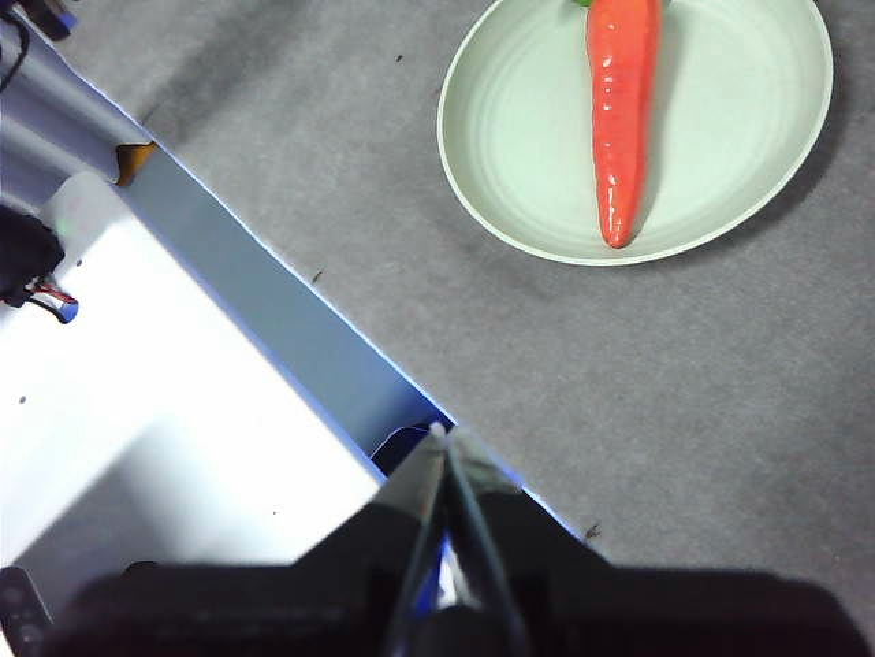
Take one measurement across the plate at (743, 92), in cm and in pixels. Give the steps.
Physical span ≈ 19.1 cm
Edge pixels: (438, 132), (818, 132)
Apparent span = 818 - 438 = 380 px
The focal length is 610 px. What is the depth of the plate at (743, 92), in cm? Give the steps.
Depth = focal length * physical span / apparent span = 610 * 19.1 / 380 = 30.7 cm
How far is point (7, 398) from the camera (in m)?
0.445
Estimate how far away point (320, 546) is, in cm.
8.5
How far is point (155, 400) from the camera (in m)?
0.401
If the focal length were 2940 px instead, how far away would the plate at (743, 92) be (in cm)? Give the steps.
Depth = focal length * physical span / apparent span = 2940 * 19.1 / 380 = 147.8 cm
